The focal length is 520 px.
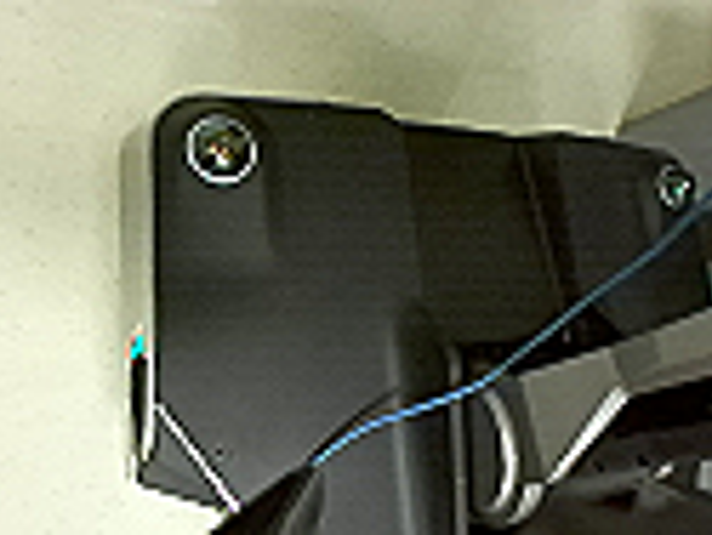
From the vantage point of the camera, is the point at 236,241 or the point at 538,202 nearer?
the point at 236,241

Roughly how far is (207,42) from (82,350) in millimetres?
431

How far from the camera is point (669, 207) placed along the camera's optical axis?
0.613m

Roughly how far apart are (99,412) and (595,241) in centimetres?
60.9

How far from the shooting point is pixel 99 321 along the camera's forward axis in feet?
2.123

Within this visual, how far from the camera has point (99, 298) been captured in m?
0.650

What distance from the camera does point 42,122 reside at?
0.648 meters

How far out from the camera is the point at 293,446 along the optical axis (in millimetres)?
405

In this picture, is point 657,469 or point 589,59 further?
point 589,59

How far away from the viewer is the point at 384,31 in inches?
32.47

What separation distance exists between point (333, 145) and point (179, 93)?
1.115 feet

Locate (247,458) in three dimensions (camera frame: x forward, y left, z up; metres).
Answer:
(0.398, 0.081, -0.145)

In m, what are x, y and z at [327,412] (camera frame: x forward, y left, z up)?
(0.415, 0.022, -0.116)

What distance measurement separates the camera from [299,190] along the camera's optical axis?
0.447 metres

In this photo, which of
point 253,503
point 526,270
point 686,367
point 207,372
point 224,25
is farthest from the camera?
point 224,25

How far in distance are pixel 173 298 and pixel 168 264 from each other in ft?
0.088

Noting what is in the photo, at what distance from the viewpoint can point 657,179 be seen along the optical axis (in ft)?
1.998

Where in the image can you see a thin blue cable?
(555, 321)
